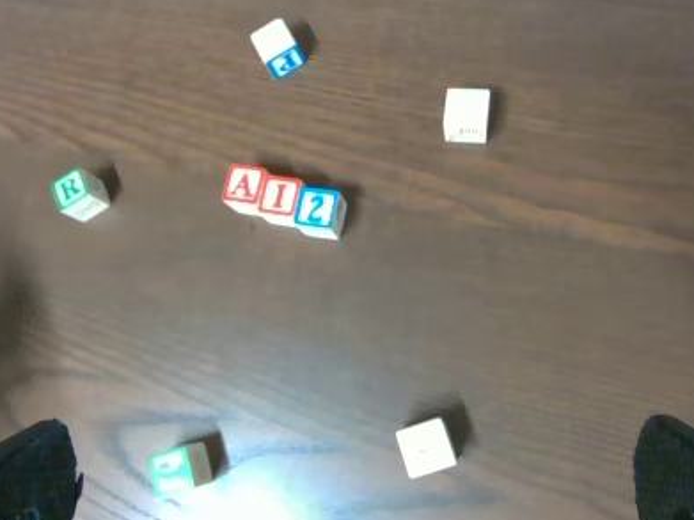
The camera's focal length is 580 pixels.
Someone faces the lens and wants the green-lettered cube located at (180, 467). Starting from the block located at (425, 439), which way should they reach, their left or right?
right
Swinging the camera right or left would put the green-lettered cube located at (180, 467) closer to the centre of view. Which is it?
left
